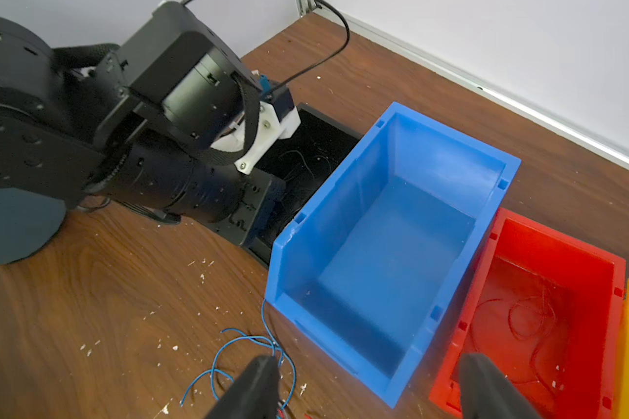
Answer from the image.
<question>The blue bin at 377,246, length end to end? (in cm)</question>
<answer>approx. 24.9 cm</answer>
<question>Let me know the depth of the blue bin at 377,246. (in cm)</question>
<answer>approx. 41.8 cm</answer>
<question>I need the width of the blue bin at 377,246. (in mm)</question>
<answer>approx. 155 mm</answer>
